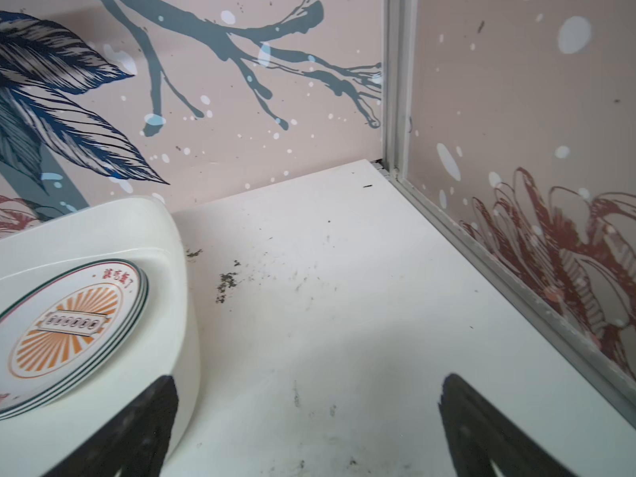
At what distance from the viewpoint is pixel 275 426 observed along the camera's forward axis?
0.211 m

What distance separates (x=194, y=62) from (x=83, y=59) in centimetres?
14.9

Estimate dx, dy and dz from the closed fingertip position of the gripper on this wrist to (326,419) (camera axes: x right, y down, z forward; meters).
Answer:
(0.011, 0.084, 0.117)

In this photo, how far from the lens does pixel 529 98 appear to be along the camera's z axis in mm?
257

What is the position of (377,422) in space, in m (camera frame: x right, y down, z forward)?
(0.045, 0.131, 0.208)

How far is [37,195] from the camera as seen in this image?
435mm

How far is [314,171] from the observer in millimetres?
536

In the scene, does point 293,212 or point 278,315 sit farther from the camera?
point 293,212

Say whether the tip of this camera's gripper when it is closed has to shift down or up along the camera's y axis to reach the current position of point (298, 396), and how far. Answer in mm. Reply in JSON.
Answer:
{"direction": "down", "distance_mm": 75}

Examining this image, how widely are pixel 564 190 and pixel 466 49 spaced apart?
0.596ft

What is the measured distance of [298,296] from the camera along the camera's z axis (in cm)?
30.3

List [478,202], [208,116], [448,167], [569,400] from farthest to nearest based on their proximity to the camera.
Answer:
1. [208,116]
2. [448,167]
3. [478,202]
4. [569,400]

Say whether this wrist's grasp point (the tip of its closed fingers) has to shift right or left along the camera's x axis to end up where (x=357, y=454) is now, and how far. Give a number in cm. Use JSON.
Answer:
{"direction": "right", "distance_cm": 3.2}

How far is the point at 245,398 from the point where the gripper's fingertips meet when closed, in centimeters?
16.4

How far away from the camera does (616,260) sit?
23.0 cm

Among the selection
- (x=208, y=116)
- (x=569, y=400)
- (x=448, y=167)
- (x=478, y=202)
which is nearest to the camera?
(x=569, y=400)

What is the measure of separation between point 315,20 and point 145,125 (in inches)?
12.16

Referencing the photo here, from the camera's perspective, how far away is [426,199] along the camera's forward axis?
1.592 feet

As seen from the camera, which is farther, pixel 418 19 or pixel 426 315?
pixel 418 19

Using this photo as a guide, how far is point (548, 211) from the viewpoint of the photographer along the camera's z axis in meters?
0.273

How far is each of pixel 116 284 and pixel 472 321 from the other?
405mm

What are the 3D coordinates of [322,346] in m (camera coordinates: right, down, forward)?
(0.004, 0.096, 0.257)

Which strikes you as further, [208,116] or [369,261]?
[208,116]

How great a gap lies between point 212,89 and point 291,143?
15.4 cm

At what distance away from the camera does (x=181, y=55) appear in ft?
1.267

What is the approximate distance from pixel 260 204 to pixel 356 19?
12.26 inches

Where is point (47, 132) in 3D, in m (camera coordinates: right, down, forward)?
(-0.416, -0.153, 0.395)
